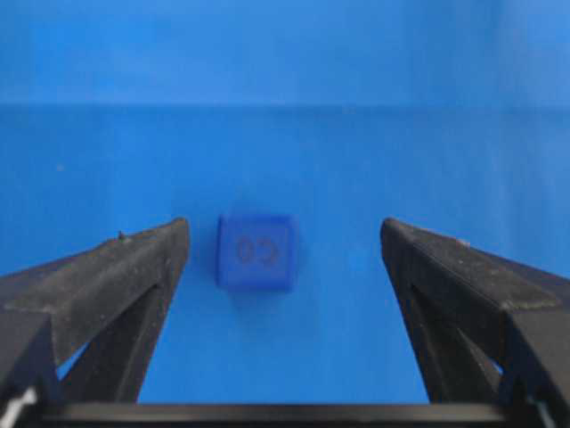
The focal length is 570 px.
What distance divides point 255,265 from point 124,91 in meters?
0.14

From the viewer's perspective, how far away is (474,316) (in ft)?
0.33

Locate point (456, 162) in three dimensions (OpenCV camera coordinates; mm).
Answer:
(105, -28, 330)

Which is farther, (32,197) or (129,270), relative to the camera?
(32,197)

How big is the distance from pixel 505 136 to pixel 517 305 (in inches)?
10.34

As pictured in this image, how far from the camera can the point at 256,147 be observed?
1.084 feet

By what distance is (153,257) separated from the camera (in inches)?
5.33

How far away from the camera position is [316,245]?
0.32 meters

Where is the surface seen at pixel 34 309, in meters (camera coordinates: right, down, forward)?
(-0.040, 0.016, 0.094)

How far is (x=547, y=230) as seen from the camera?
325mm

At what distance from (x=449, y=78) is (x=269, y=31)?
0.11 meters

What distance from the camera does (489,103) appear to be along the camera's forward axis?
0.33m

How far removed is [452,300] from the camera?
110 mm

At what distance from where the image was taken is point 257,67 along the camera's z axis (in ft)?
1.10

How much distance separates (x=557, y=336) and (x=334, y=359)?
0.785 ft

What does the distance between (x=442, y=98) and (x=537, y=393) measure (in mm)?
273

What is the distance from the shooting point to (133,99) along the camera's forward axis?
33.4cm

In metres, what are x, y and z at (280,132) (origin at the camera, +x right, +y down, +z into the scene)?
(0.003, -0.046, 0.332)

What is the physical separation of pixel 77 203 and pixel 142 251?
0.701ft

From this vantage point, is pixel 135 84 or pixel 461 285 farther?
pixel 135 84
